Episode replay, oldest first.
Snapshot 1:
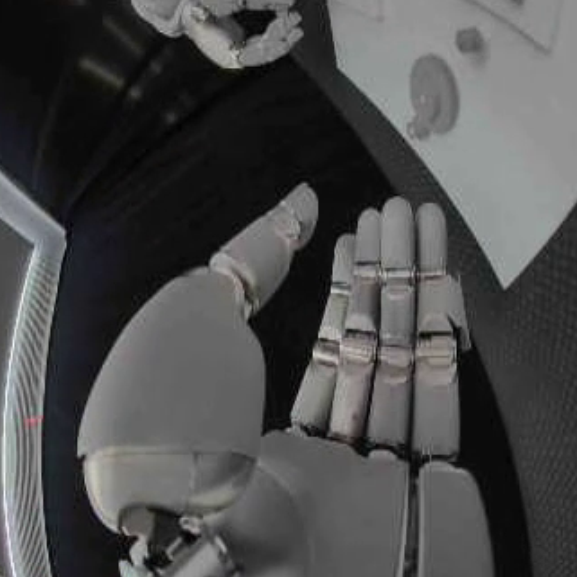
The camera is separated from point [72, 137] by 42.3 inches.
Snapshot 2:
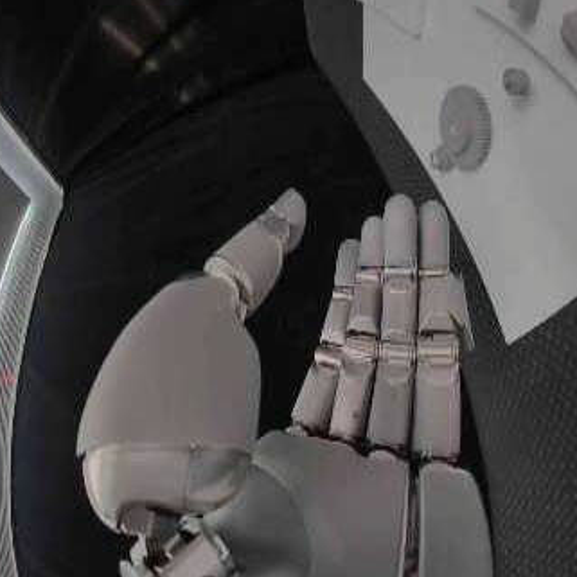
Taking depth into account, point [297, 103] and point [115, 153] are 51.1 inches apart.
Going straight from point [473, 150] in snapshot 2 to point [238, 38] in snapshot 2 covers 54.0 inches.
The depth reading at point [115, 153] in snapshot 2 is 55.4 inches.
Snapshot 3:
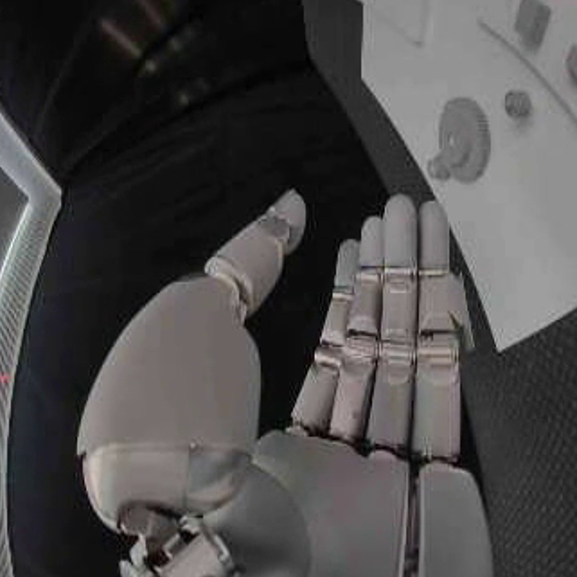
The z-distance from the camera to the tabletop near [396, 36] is 8.3 inches.
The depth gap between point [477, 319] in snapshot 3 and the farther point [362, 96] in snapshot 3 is 4.3 inches.
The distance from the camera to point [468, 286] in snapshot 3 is 9.1 inches.
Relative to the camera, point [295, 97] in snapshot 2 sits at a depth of 47.3 inches.
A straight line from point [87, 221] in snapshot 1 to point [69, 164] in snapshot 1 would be 15.4 inches long.
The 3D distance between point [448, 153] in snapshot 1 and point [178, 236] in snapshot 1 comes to 42.6 inches.
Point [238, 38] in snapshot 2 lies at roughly 40.8 inches from the camera.
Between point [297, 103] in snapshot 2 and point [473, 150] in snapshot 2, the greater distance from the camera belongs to point [297, 103] in snapshot 2.
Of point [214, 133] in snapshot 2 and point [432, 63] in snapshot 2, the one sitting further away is point [214, 133] in snapshot 2.
